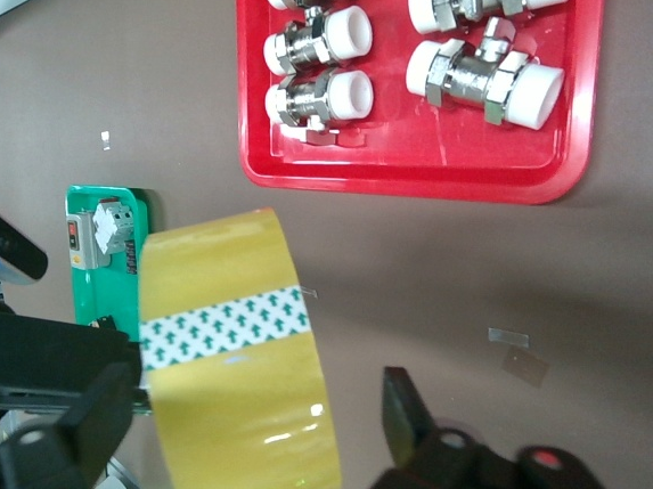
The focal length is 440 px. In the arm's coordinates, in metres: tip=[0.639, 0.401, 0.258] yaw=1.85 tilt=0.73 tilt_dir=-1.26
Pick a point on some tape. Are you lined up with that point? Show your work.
Tape: pixel (231, 399)
Going straight down, the gripper lands at: (262, 377)
Gap right in the image ≈ 0.003 m
Gap up in the image ≈ 0.001 m
Image right, in the arm's axes = (cos(yaw), sin(yaw)) = (cos(1.85), sin(1.85)) = (-0.276, 0.961)
Image up, in the arm's axes = (-sin(yaw), cos(yaw)) = (-0.961, -0.276)
Move = gap right × image right + gap up × image up = 0.003 × (-0.276, 0.961) + 0.001 × (-0.961, -0.276) = (-0.002, 0.003) m
Target = tip + move = (0.639, 0.401) + (-0.002, 0.003) = (0.637, 0.404) m
Distance to move = √((-0.002)² + 0.003²) = 0.004 m
Lined up (within 0.02 m)? 0.004 < 0.02, so yes
